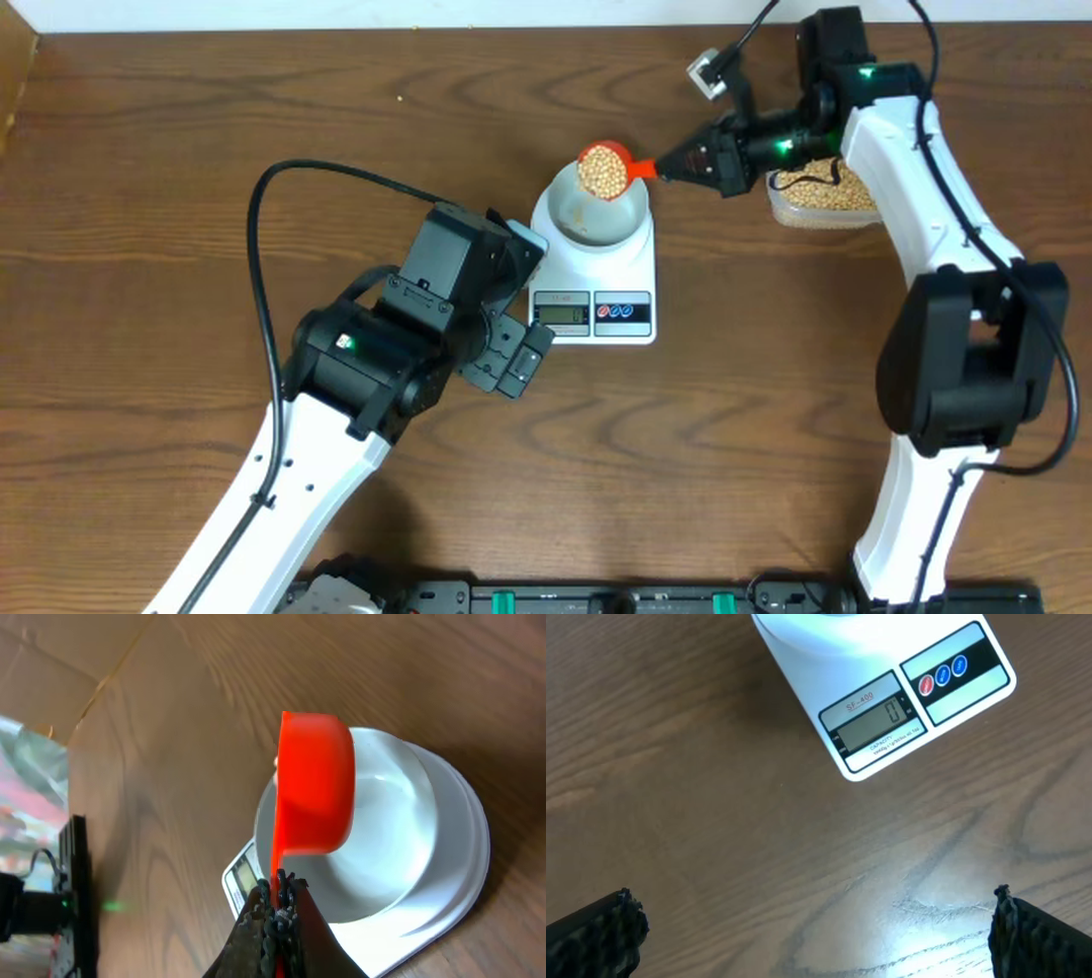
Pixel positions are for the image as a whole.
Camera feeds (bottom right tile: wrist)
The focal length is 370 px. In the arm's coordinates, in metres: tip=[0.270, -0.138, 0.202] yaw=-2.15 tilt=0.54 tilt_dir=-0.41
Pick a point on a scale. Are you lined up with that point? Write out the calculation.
Scale: pixel (932, 690)
Where the gripper would land: (843, 848)
Gap right in the image ≈ 0.067 m
Gap up in the image ≈ 0.122 m
Image right, in the arm's axes = (cos(yaw), sin(yaw)) = (cos(-2.15), sin(-2.15)) = (-0.547, -0.837)
Image up, in the arm's axes = (-sin(yaw), cos(yaw)) = (0.837, -0.547)
Move = gap right × image right + gap up × image up = 0.067 × (-0.547, -0.837) + 0.122 × (0.837, -0.547) = (0.065, -0.123) m
New position = tip + move = (0.270, -0.138) + (0.065, -0.123) = (0.335, -0.261) m
Length of the move = √(0.065² + (-0.123)²) = 0.139 m
Lined up (within 0.02 m)? 0.139 ≥ 0.02, so no
